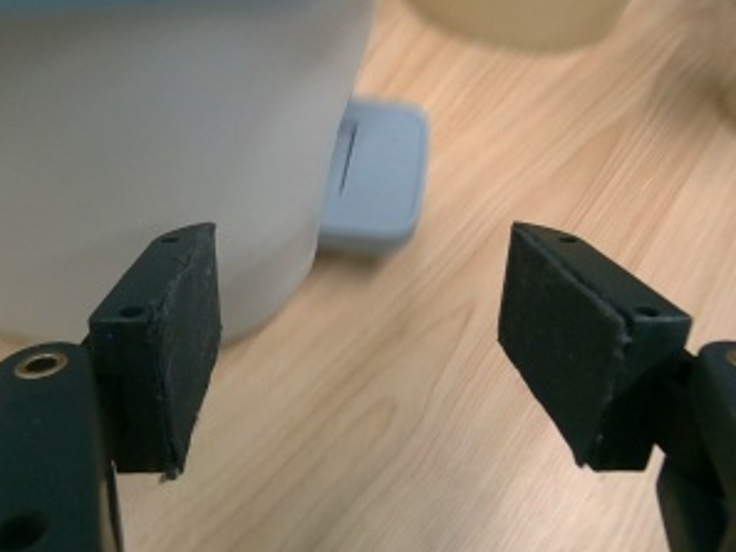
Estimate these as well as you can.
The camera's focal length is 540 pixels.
The point at (420, 276) lies at roughly 209 mm from the camera.
The point at (623, 231) is at a depth of 235 mm.
Depth-wise, of the point at (313, 550) and the point at (149, 238), the nearer is the point at (149, 238).
From the viewpoint of this photo, the point at (343, 409) is 175 mm away.
For the point at (538, 28) versus the point at (343, 375), closer to the camera is the point at (343, 375).
A straight line from the point at (343, 409) to the point at (623, 231) would be 144 mm long.
